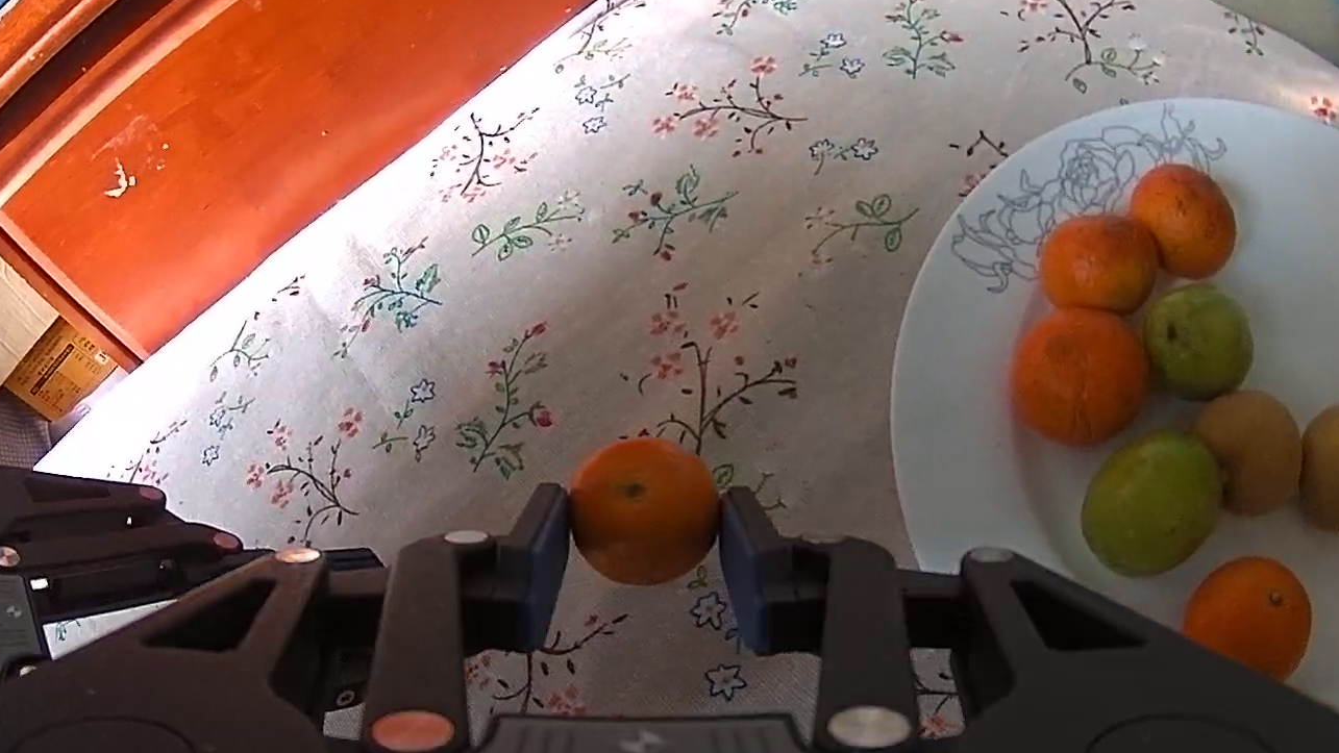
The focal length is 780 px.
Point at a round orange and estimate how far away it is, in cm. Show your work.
Location: (641, 502)
Edges: (645, 436), (645, 584)
Apparent span = 584 − 436 = 148 px
Physical span ≈ 2.8 cm
Depth = focal length × physical span ÷ apparent span = 780 × 2.8 ÷ 148 = 14.8 cm
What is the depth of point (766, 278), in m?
0.233
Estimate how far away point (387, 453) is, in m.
0.244
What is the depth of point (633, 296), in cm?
24.9
